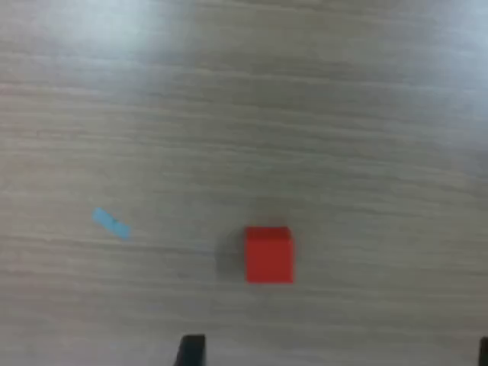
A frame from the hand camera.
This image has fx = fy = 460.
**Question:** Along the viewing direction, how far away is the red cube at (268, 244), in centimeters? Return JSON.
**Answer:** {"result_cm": 25}

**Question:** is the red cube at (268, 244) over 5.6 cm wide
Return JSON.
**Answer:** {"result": false}

